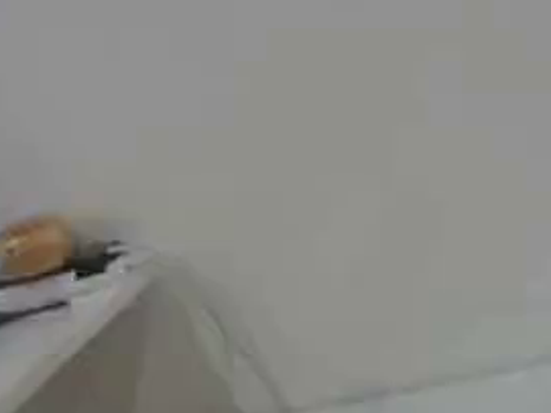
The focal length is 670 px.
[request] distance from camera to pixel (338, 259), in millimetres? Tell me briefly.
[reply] It's about 690 millimetres away.
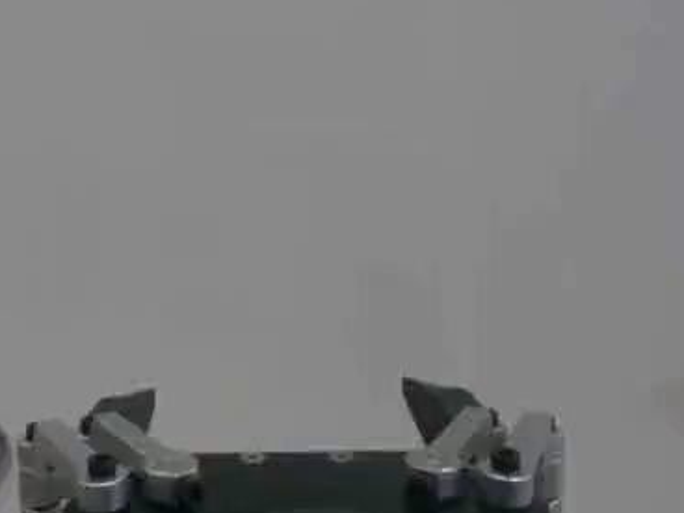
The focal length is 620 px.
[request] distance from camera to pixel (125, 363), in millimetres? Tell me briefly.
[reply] It's about 552 millimetres away.
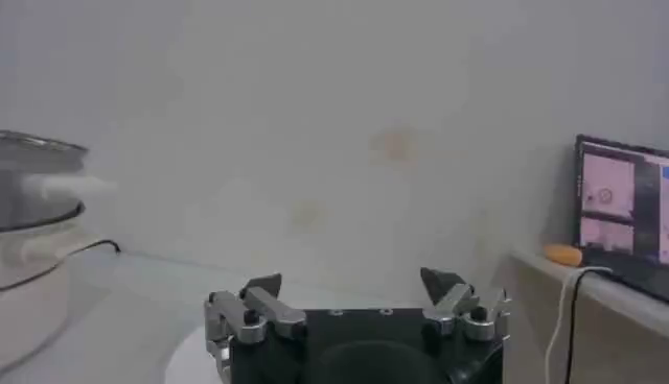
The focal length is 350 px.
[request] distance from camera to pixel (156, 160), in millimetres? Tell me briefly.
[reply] It's about 651 millimetres away.
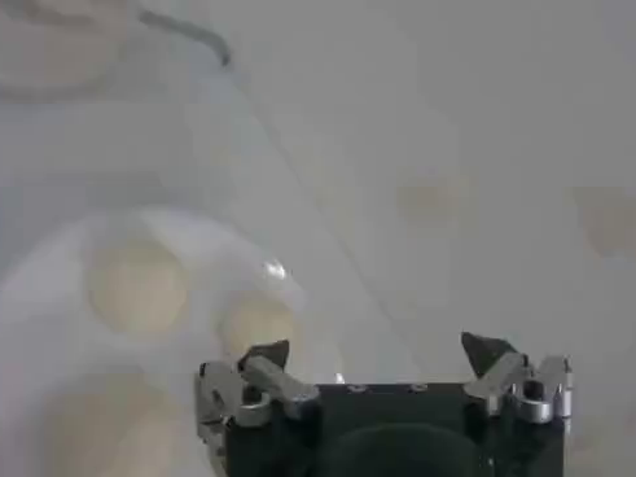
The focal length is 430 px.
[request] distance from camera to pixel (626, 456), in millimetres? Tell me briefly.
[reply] It's about 427 millimetres away.
